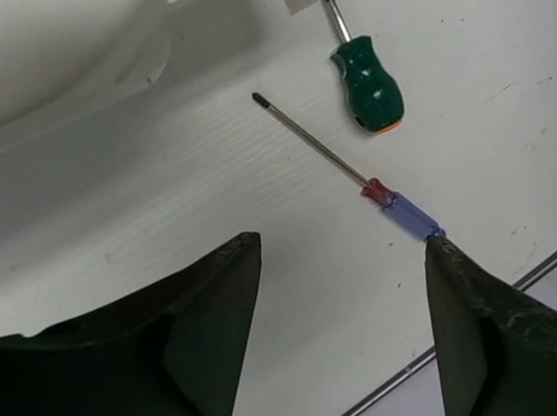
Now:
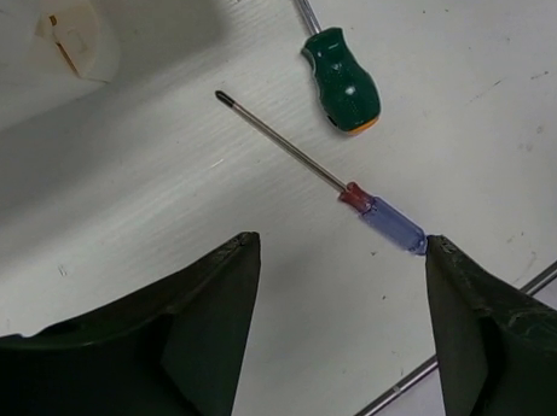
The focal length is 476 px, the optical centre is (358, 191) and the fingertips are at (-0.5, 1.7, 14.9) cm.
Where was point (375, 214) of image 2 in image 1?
[395, 208]
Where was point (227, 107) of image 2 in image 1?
[262, 108]
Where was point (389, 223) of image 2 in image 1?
[407, 216]
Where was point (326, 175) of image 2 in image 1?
[351, 171]
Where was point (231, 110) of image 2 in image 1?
[266, 111]
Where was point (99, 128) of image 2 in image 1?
[145, 126]
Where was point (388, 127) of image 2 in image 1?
[408, 127]
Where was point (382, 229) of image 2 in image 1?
[400, 222]
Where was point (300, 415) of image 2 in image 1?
[320, 394]
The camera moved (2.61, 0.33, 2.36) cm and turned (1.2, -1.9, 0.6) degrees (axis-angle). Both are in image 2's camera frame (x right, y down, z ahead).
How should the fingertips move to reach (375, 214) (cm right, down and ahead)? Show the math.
In image 1: (395, 208)
Lens distortion: small
Without the rotation = (395, 208) rotated by (-1.2, 1.9, -0.6) degrees = (411, 218)
Shift in x = 411 - 375 = 36 px
Pixels from centre = 411 - 358 = 53 px
Depth = (focal length * move right - pixels from centre * move ahead) / shift = (476 * 2.61 - 53 * 2.36) / 36 = (1242.36 - 125.08) / 36 = 1117.28 / 36 = 31.0 cm
Right of the camera = (x - centre x) * depth / focal length = (375 - 358) * 31.0 / 476 = 1.1 cm
Down from the camera = (y - centre y) * depth / focal length = (214 - 191) * 31.0 / 476 = 1.5 cm
Offset = (right, down, depth) - fingertips = (1.1, 1.5, 31.0) - (-0.5, 1.7, 14.9) = (1.6, -0.2, 16.1) cm
Between the fingers? no
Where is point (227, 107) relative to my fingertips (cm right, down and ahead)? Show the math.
In image 1: (262, 108)
Lens distortion: small
Without the rotation = (262, 108) rotated by (-1.2, 1.9, -0.6) degrees = (278, 120)
Shift in x = 278 - 227 = 51 px
Pixels from centre = 278 - 358 = -80 px
Depth = (focal length * move right - pixels from centre * move ahead) / shift = (476 * 2.61 - (-80) * 2.36) / 51 = (1242.36 - (-188.8)) / 51 = 1431.16 / 51 = 28.1 cm
Right of the camera = (x - centre x) * depth / focal length = (227 - 358) * 28.1 / 476 = -7.7 cm
Down from the camera = (y - centre y) * depth / focal length = (107 - 191) * 28.1 / 476 = -5.0 cm
Offset = (right, down, depth) - fingertips = (-7.7, -5.0, 28.1) - (-0.5, 1.7, 14.9) = (-7.2, -6.7, 13.2) cm
Between the fingers? no
